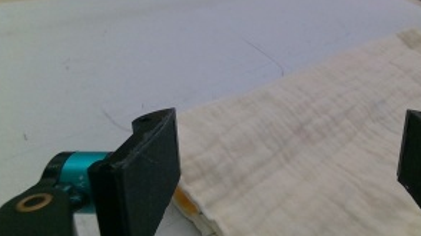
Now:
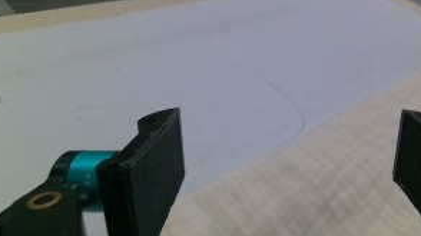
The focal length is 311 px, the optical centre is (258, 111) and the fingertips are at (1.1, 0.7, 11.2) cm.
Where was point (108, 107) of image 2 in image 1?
[96, 61]
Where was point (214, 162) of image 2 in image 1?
[197, 100]
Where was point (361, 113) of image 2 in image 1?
[336, 62]
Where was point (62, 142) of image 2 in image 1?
[51, 86]
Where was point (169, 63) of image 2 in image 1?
[155, 29]
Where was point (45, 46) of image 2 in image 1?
[34, 14]
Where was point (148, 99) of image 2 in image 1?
[135, 55]
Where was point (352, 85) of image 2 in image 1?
[329, 43]
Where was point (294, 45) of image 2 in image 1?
[275, 16]
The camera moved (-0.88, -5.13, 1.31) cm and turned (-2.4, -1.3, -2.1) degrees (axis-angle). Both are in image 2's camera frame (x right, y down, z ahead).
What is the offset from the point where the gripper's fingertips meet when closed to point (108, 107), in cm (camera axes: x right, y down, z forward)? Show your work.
In image 1: (96, 61)
Lens distortion: small
Without the rotation = (96, 61) rotated by (2.4, 1.3, 2.1) degrees = (106, 42)
Parallax in y = 42 - 107 = -65 px
Pixels from centre = 42 - 111 = -69 px
Depth = (focal length * move down - pixels from centre * move ahead) / parallax = (311 * (-5.13) - (-69) * 1.31) / (-65) = (-1595.43 - (-90.39)) / (-65) = -1505.04 / (-65) = 23.2 cm
Right of the camera = (x - centre x) * depth / focal length = (108 - 258) * 23.2 / 311 = -11.2 cm
Down from the camera = (y - centre y) * depth / focal length = (107 - 111) * 23.2 / 311 = -0.3 cm
From the fingertips = (right, down, depth) - fingertips = (-11.2, -0.3, 23.2) - (1.1, 0.7, 11.2) = (-12.3, -1.0, 12.0) cm
Between the fingers? no
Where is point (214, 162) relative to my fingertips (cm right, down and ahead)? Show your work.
In image 1: (197, 100)
Lens distortion: small
Without the rotation = (197, 100) rotated by (2.4, 1.3, 2.1) degrees = (205, 85)
Parallax in y = 85 - 162 = -77 px
Pixels from centre = 85 - 111 = -26 px
Depth = (focal length * move down - pixels from centre * move ahead) / parallax = (311 * (-5.13) - (-26) * 1.31) / (-77) = (-1595.43 - (-34.06)) / (-77) = -1561.37 / (-77) = 20.3 cm
Right of the camera = (x - centre x) * depth / focal length = (214 - 258) * 20.3 / 311 = -2.9 cm
Down from the camera = (y - centre y) * depth / focal length = (162 - 111) * 20.3 / 311 = 3.3 cm
From the fingertips = (right, down, depth) - fingertips = (-2.9, 3.3, 20.3) - (1.1, 0.7, 11.2) = (-4.0, 2.6, 9.1) cm
Between the fingers? no
